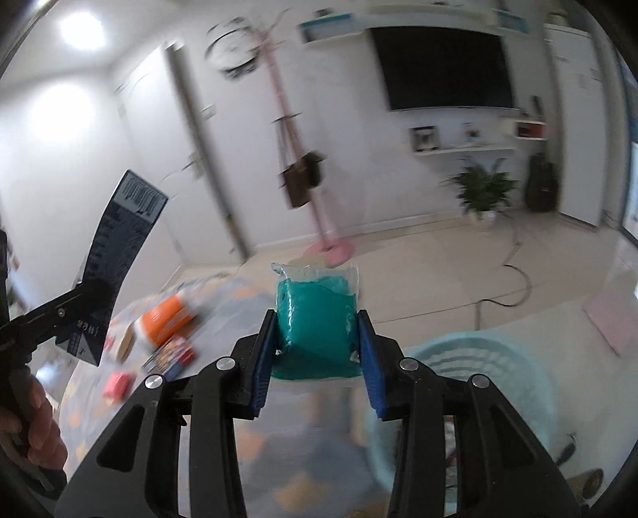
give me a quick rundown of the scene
A black gripper is holding a clear bag with something teal inside, in a bright room with white walls and a pale tiled floor. A second gripper on the left holds a dark printed packet, and small items lie on a patterned cloth below. A pink coat stand, a wall-mounted TV and a potted plant are in the background.
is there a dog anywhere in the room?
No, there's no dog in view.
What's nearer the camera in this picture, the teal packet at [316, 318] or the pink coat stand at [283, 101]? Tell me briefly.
It looks like the teal packet is nearer.
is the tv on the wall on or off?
The screen is dark, so it looks off.
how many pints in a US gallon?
8 pints
